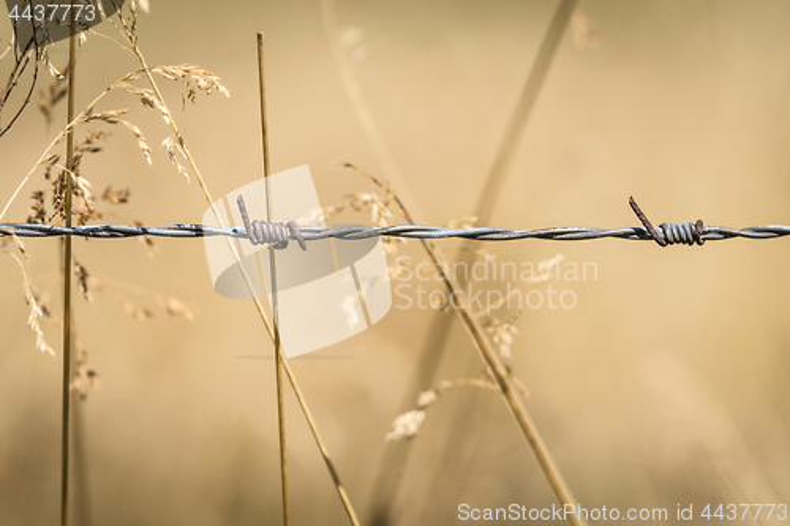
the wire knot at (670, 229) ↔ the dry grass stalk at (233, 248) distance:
16.5 centimeters
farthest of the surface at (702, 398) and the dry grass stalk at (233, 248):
the surface at (702, 398)
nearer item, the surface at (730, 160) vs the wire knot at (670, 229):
the wire knot at (670, 229)
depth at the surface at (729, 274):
28.6 centimeters
